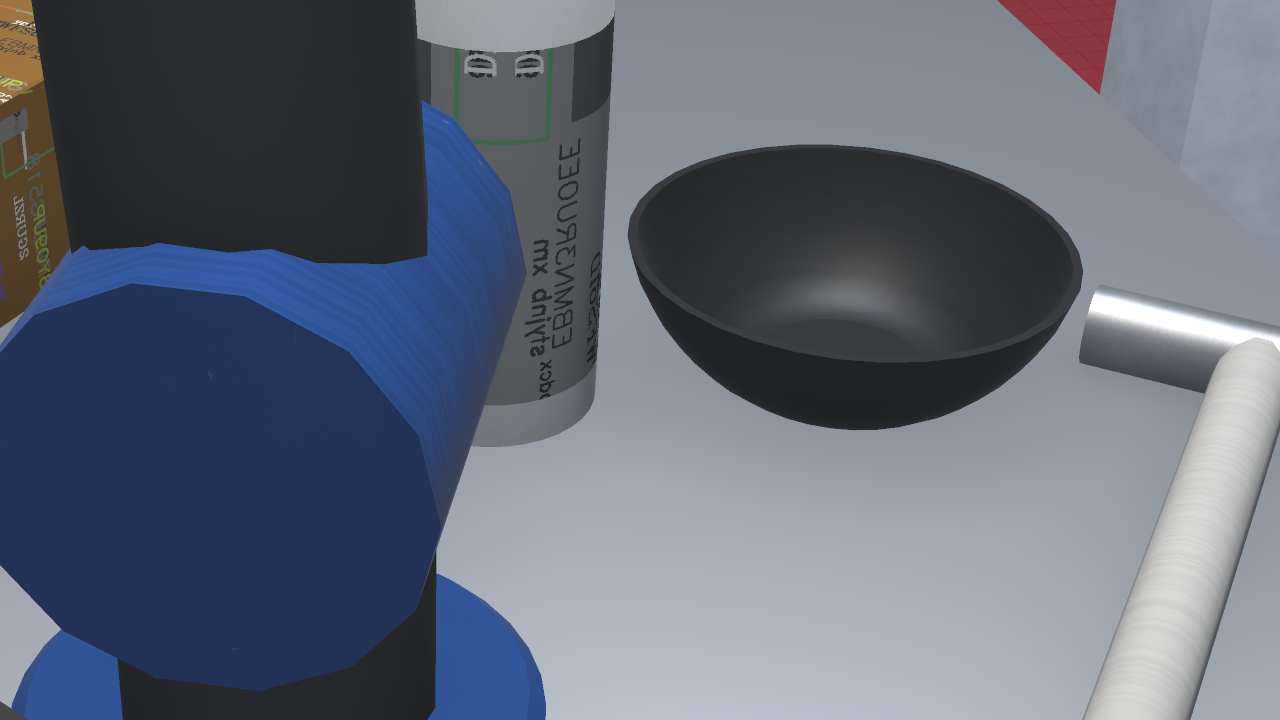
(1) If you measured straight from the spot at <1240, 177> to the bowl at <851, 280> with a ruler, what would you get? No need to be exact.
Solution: Around 70 inches.
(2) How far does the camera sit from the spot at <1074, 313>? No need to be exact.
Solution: Around 30 inches.
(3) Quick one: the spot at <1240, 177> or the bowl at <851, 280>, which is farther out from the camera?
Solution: The spot at <1240, 177>.
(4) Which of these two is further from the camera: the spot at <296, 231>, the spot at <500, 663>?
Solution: The spot at <500, 663>.
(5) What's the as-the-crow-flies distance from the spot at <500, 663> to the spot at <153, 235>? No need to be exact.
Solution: Around 6 inches.
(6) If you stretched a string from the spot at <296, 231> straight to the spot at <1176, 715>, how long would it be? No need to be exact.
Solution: Around 10 inches.
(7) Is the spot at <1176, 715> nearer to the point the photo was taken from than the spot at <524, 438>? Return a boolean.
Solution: True
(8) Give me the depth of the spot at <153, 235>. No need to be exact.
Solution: Around 16 inches.
